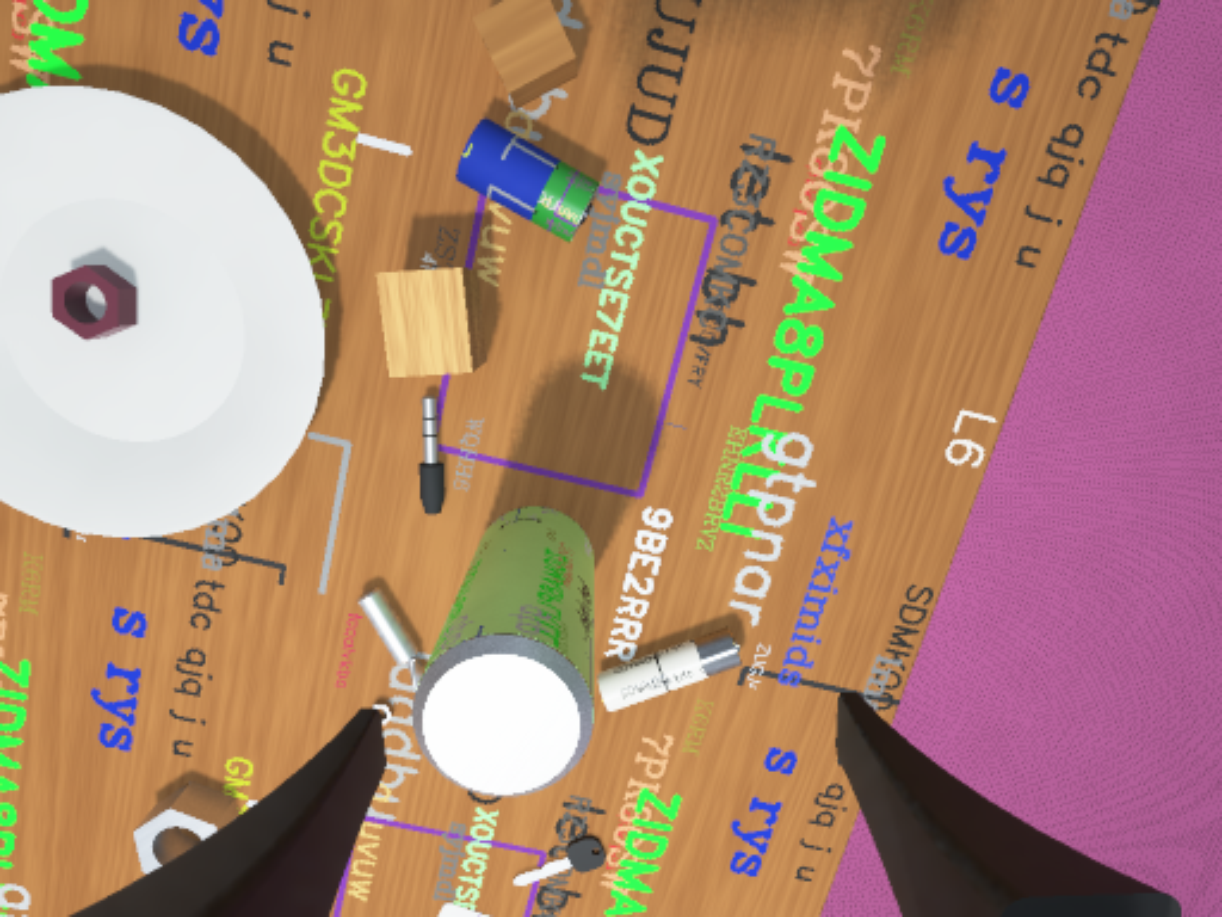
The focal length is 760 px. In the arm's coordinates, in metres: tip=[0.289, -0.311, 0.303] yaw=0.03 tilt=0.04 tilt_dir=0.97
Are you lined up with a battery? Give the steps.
Battery: at (526, 180)
Where the gripper would land: (599, 432)
Error right in the image ≈ -0.023 m
Error up in the image ≈ 0.104 m
Image right, in the arm's axes = (cos(yaw), sin(yaw)) = (cos(0.03), sin(0.03)) = (1.000, 0.030)
Image up, in the arm's axes = (-sin(yaw), cos(yaw)) = (-0.030, 1.000)
Move = error right × image right + error up × image up = -0.023 × (1.000, 0.030) + 0.104 × (-0.030, 1.000) = (-0.026, 0.103) m
Goal = tip + move = (0.289, -0.311) + (-0.026, 0.103) = (0.263, -0.208) m
Distance to move = √((-0.026)² + 0.103²) = 0.106 m
Lined up (within 0.02 m)? 0.106 ≥ 0.02, so no
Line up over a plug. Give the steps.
Plug: at (430, 462)
Where the gripper would land: (599, 432)
Error right in the image ≈ -0.073 m
Error up in the image ≈ -0.008 m
Image right, in the arm's axes = (cos(yaw), sin(yaw)) = (cos(0.03), sin(0.03)) = (1.000, 0.030)
Image up, in the arm's axes = (-sin(yaw), cos(yaw)) = (-0.030, 1.000)
Move = error right × image right + error up × image up = -0.073 × (1.000, 0.030) + (-0.008) × (-0.030, 1.000) = (-0.073, -0.010) m
Goal = tip + move = (0.289, -0.311) + (-0.073, -0.010) = (0.216, -0.321) m
Distance to move = √((-0.073)² + (-0.010)²) = 0.074 m
Lined up already (within 0.02 m)? 0.074 ≥ 0.02, so no
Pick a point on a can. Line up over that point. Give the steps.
Can: at (514, 660)
Where the gripper would land: (599, 432)
Error right in the image ≈ -0.026 m
Error up in the image ≈ -0.037 m
Image right, in the arm's axes = (cos(yaw), sin(yaw)) = (cos(0.03), sin(0.03)) = (1.000, 0.030)
Image up, in the arm's axes = (-sin(yaw), cos(yaw)) = (-0.030, 1.000)
Move = error right × image right + error up × image up = -0.026 × (1.000, 0.030) + (-0.037) × (-0.030, 1.000) = (-0.025, -0.038) m
Goal = tip + move = (0.289, -0.311) + (-0.025, -0.038) = (0.264, -0.349) m
Distance to move = √((-0.025)² + (-0.038)²) = 0.045 m
Lined up already (within 0.02 m)? 0.045 ≥ 0.02, so no
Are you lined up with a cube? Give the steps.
Cube: at (528, 48)
Where the gripper would land: (599, 432)
Error right in the image ≈ -0.020 m
Error up in the image ≈ 0.148 m
Image right, in the arm's axes = (cos(yaw), sin(yaw)) = (cos(0.03), sin(0.03)) = (1.000, 0.030)
Image up, in the arm's axes = (-sin(yaw), cos(yaw)) = (-0.030, 1.000)
Move = error right × image right + error up × image up = -0.020 × (1.000, 0.030) + 0.148 × (-0.030, 1.000) = (-0.024, 0.147) m
Goal = tip + move = (0.289, -0.311) + (-0.024, 0.147) = (0.265, -0.164) m
Distance to move = √((-0.024)² + 0.147²) = 0.149 m
Lined up (within 0.02 m)? 0.149 ≥ 0.02, so no
